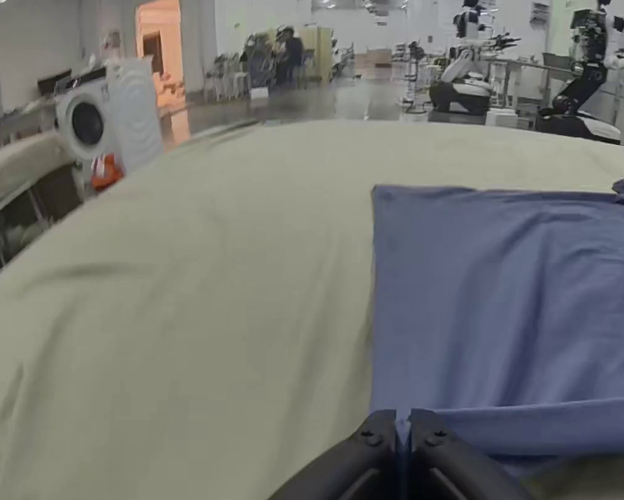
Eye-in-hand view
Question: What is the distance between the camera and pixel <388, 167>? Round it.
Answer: Roughly 60 cm.

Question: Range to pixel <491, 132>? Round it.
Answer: Estimated at 88 cm.

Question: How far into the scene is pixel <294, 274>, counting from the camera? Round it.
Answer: Estimated at 33 cm.

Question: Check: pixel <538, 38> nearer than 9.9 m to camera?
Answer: Yes.

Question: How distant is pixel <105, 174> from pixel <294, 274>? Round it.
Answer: That's roughly 246 cm.

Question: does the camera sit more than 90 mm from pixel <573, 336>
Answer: Yes.

